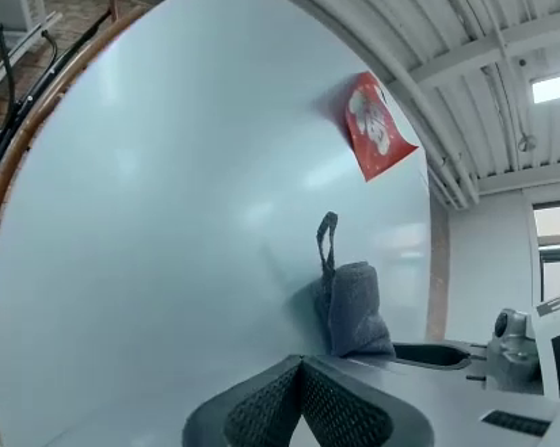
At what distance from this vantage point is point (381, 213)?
23.1cm

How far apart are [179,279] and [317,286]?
10.4cm

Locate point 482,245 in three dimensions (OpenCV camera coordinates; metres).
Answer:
(2.506, 0.184, 1.876)

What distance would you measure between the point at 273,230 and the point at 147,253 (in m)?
0.081

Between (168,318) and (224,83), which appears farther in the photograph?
(224,83)

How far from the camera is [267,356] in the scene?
0.125 m

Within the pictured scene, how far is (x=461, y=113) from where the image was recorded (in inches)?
55.66

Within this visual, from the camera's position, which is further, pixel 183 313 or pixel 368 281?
pixel 368 281

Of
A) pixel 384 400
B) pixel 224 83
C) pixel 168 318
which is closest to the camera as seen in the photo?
pixel 384 400

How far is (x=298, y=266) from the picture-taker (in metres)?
0.152

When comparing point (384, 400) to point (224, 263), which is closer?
point (384, 400)

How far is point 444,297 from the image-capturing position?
6.232ft

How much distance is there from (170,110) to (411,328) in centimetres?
38.3

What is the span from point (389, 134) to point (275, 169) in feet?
0.676

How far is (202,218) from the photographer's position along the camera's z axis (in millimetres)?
122

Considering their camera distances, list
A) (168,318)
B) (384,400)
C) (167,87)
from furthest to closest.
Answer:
1. (167,87)
2. (168,318)
3. (384,400)

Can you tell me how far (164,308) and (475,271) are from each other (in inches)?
119.97

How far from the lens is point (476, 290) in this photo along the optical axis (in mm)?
1751

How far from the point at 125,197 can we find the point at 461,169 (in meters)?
2.425

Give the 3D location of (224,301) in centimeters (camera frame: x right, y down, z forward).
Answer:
(-3.5, 4.7, 11.8)

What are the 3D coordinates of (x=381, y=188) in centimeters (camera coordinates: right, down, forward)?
(12.6, -4.6, 24.1)

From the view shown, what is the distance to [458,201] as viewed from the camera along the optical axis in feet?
6.723

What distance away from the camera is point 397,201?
265mm
